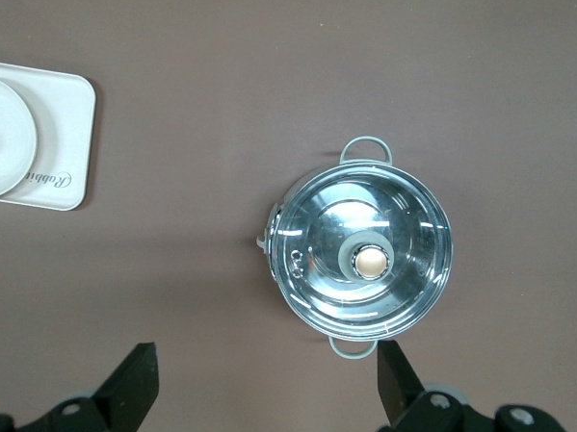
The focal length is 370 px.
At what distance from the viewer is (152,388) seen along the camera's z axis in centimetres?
14.5

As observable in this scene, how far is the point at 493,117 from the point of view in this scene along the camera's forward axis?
605mm

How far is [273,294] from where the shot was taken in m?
0.632

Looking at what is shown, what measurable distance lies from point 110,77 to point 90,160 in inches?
5.44

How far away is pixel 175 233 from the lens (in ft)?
2.041

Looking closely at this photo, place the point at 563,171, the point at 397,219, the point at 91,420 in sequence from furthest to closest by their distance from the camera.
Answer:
1. the point at 563,171
2. the point at 397,219
3. the point at 91,420

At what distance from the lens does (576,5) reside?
588mm

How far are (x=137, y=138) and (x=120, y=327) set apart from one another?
0.322 meters

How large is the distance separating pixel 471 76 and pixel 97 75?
60.7 cm

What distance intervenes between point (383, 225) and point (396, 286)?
9.8cm

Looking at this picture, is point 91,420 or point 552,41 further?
point 552,41

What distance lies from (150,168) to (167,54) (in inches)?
7.33

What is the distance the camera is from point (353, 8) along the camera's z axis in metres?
0.590

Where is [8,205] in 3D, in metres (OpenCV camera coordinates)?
(-0.464, -0.018, 0.616)

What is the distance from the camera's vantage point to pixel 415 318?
0.498 meters

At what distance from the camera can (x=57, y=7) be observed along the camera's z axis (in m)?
0.588

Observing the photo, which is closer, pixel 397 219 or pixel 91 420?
pixel 91 420

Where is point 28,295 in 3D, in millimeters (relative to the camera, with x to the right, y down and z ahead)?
(-440, 135, 631)

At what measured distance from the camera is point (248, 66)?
59.8cm

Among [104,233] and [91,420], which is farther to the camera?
[104,233]

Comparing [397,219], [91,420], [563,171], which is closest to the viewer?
[91,420]

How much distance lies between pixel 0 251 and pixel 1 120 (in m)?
0.216

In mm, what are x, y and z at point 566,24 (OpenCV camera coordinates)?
(451, -311, 591)
